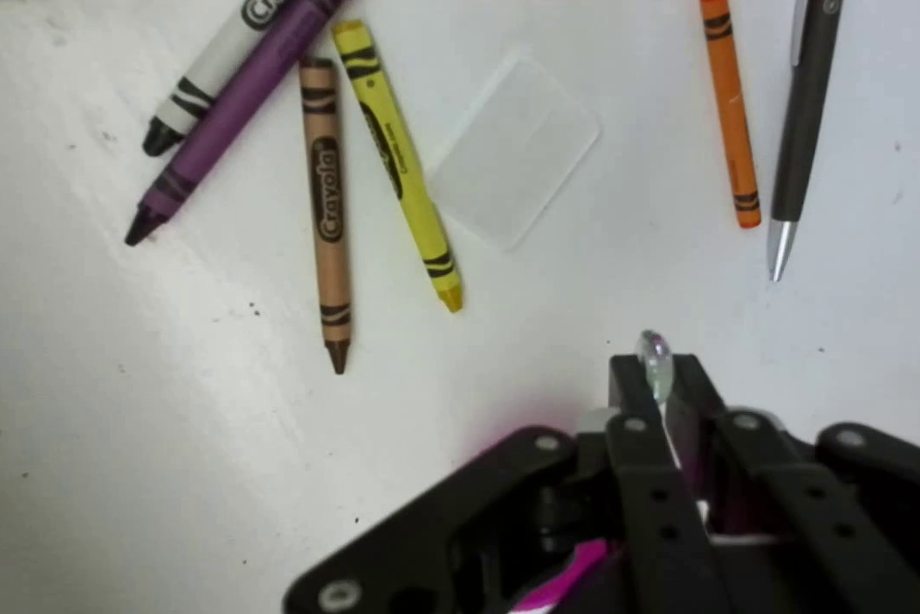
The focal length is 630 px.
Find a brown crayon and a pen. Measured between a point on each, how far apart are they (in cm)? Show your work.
Brown crayon: at (315, 70), depth ≈ 16.1 cm
Pen: at (809, 70), depth ≈ 21.1 cm
Difference across the image ≈ 14.8 cm
Depth difference = 21.1 − 16.1 = 5.0 cm
Straight-line distance = √(difference across the image² + depth difference²) = √(14.8² + 5.0²) = 15.6 cm
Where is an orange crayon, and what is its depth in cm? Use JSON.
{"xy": [713, 27], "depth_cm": 19.7}
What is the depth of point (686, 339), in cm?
24.7
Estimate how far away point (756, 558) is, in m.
0.093
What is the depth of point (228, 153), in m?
0.167
